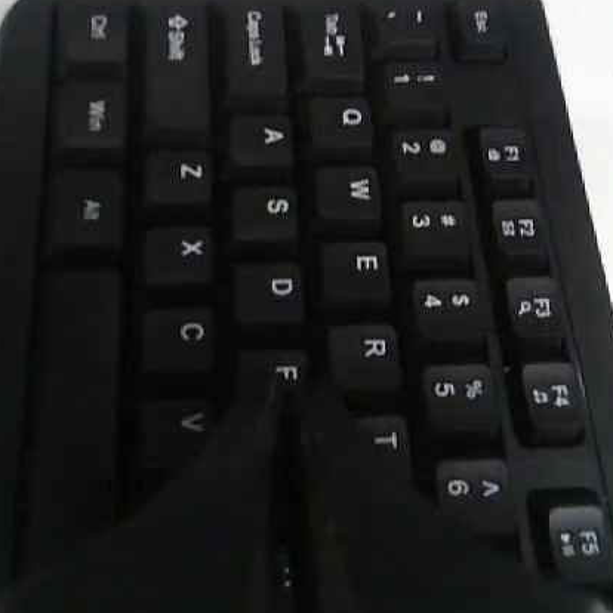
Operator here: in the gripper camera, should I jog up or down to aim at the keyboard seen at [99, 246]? up
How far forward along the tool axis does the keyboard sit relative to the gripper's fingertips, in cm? 4.5cm
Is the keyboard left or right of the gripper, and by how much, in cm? 3.8cm left
